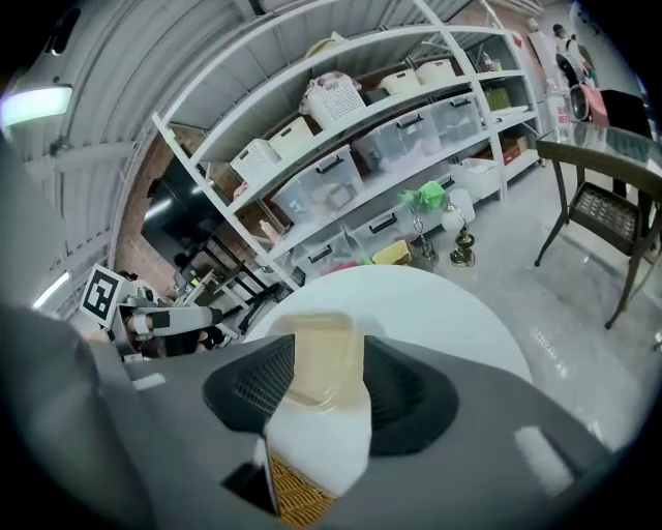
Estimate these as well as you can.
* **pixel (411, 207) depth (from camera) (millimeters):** 831
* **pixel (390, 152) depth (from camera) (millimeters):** 803
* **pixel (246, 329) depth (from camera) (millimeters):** 1683
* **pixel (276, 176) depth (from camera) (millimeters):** 858
